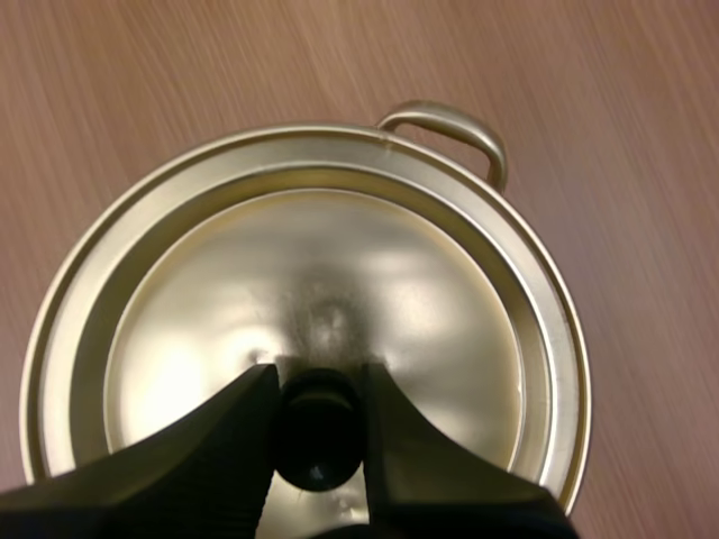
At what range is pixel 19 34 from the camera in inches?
9.46

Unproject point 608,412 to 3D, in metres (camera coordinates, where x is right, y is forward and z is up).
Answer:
(0.127, 0.229, -0.076)

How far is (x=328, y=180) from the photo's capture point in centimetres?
14.3

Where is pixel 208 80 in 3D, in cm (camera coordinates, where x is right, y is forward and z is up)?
(-8.9, 24.2, 10.5)

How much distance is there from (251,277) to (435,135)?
145 mm

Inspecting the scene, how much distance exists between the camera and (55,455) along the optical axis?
12.8 cm

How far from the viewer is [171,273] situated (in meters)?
0.14

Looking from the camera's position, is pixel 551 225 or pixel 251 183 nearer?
pixel 251 183

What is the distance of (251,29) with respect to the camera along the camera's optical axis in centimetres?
24.6

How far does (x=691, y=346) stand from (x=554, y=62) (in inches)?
6.92

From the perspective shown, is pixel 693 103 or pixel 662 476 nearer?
pixel 662 476

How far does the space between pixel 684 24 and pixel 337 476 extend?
0.31 m

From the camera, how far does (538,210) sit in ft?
0.79

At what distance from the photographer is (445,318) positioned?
0.473 feet

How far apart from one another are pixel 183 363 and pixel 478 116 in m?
0.20

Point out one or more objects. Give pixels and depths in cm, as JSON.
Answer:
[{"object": "lid", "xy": [337, 271], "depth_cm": 14.4}]

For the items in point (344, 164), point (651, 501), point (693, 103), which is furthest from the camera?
point (693, 103)

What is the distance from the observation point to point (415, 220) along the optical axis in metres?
0.14
